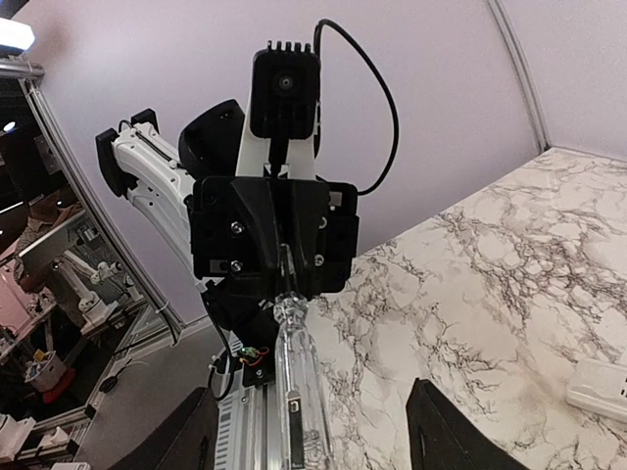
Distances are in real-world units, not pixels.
dist the point at <255, 233> to the point at <268, 33> ... 23.6 inches
the point at <430, 146> camera range ... 27.3 inches
distance from camera to the point at <119, 210> ... 26.5 inches
Euclidean distance the point at <119, 210> to the point at <292, 395> ... 28.6 inches
the point at <255, 233> z distance from camera ... 5.7 inches
lens-to-point at <197, 222> distance ... 7.5 inches
farther from camera (the point at <120, 448> vs the point at <268, 33>) ... the point at <268, 33>
camera-to-point at <292, 395> distance ... 3.2 inches
